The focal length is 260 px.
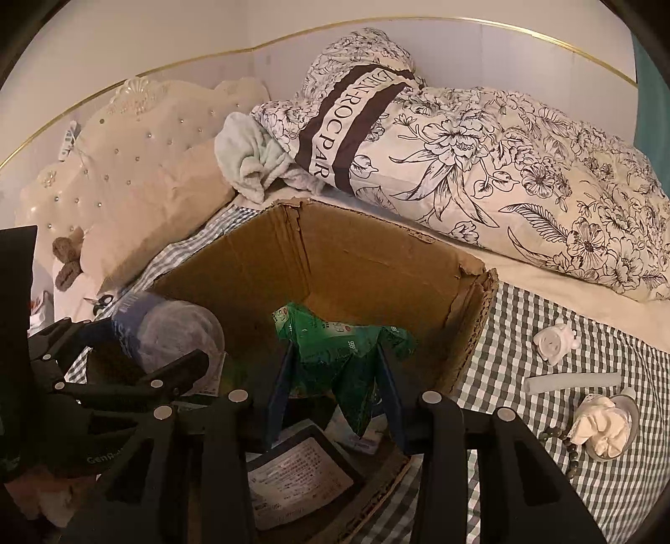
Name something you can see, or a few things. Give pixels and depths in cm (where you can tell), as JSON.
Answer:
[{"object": "white figurine", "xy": [555, 341]}, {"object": "dark-edged printed pack", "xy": [299, 477], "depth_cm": 15.2}, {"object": "crumpled tissue", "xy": [602, 424]}, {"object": "bead string", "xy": [573, 460]}, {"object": "checked bedspread", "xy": [619, 486]}, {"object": "pale tube", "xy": [571, 381]}]

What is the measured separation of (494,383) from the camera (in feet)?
0.78

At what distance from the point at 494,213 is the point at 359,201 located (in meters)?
0.30

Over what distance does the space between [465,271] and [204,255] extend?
0.23 meters

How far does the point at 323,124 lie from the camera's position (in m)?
0.43

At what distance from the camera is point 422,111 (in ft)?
1.22

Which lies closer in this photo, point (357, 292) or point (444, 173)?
point (357, 292)

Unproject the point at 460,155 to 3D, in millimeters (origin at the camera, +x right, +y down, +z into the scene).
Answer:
(207, -206, 353)

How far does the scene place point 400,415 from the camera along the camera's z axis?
0.229ft

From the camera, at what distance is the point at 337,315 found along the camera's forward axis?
0.33 meters

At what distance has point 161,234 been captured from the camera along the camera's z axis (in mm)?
445

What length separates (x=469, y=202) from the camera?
0.36 meters

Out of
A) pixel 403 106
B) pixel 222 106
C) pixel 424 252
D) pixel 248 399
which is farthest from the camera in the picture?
pixel 222 106

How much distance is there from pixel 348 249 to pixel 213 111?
4.477 feet

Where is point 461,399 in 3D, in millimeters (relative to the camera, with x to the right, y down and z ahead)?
(138, 128, 236)

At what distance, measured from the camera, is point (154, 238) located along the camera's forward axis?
1.404 feet

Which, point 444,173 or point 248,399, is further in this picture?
point 444,173

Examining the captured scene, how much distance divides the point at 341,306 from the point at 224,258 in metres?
0.16
